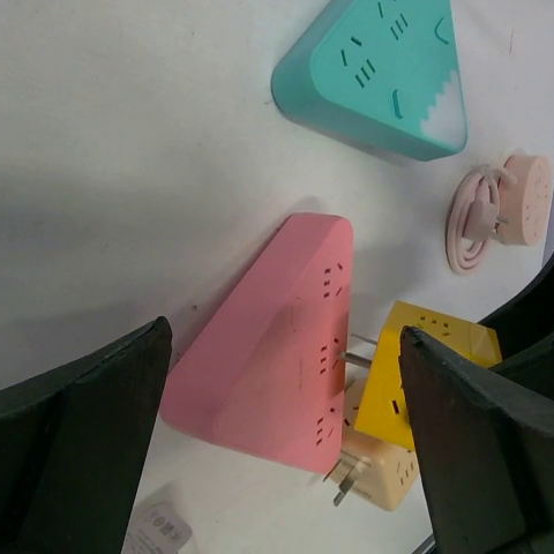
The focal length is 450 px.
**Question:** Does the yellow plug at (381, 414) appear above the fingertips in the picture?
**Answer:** No.

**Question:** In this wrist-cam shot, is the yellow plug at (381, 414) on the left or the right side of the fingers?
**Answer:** That's right.

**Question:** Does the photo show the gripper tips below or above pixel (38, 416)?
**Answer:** In the photo, the gripper tips are above pixel (38, 416).

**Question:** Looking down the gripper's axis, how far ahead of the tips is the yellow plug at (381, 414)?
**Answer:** About 0.9 centimeters.

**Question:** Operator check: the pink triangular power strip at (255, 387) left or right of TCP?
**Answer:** I'm going with left.

